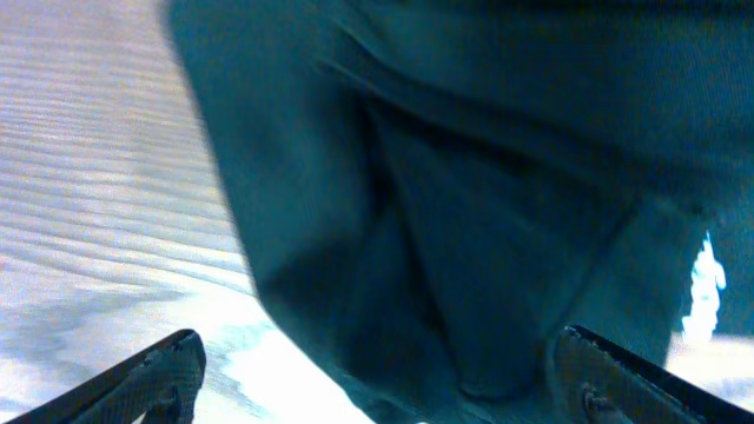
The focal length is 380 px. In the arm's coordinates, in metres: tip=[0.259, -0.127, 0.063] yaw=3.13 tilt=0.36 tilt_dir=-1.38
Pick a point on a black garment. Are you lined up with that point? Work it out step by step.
Black garment: at (483, 152)
Spot straight below the gripper: (390, 271)
Error right in the image ≈ 0.038 m
Error up in the image ≈ 0.052 m
Image right, in the arm's axes = (cos(yaw), sin(yaw)) = (cos(3.13), sin(3.13)) = (-1.000, 0.012)
Image up, in the arm's axes = (-sin(yaw), cos(yaw)) = (-0.012, -1.000)
Move = error right × image right + error up × image up = 0.038 × (-1.000, 0.012) + 0.052 × (-0.012, -1.000) = (-0.039, -0.052) m
New position = tip + move = (0.259, -0.127) + (-0.039, -0.052) = (0.220, -0.179) m
Distance to move = √((-0.039)² + (-0.052)²) = 0.065 m
Lined up (within 0.02 m)? 0.065 ≥ 0.02, so no
